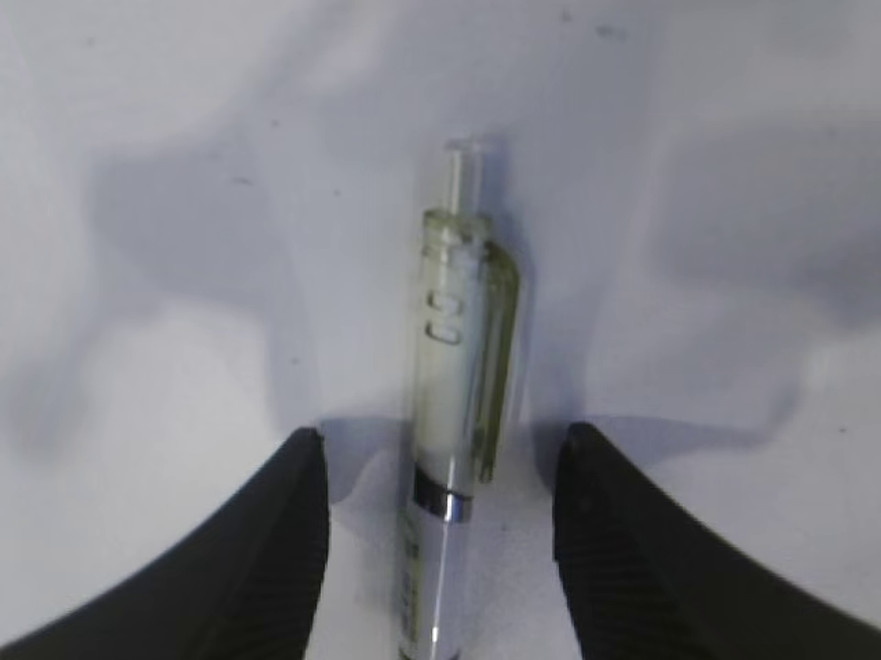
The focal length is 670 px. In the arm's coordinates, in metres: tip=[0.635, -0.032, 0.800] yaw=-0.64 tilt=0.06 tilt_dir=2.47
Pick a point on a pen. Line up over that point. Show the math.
Pen: at (470, 278)
Where the gripper would land: (436, 445)
Offset right in the picture ≈ 0.004 m
Offset up in the picture ≈ 0.034 m
Picture right, in the arm's axes = (cos(yaw), sin(yaw)) = (cos(-0.64), sin(-0.64)) = (0.802, -0.597)
Picture up, in the arm's axes = (-sin(yaw), cos(yaw)) = (0.597, 0.802)
Move = offset right × picture right + offset up × picture up = 0.004 × (0.802, -0.597) + 0.034 × (0.597, 0.802) = (0.024, 0.025) m
Goal = tip + move = (0.635, -0.032) + (0.024, 0.025) = (0.659, -0.007) m
Length of the move = √(0.024² + 0.025²) = 0.035 m
Lined up already (within 0.02 m)? 0.035 ≥ 0.02, so no
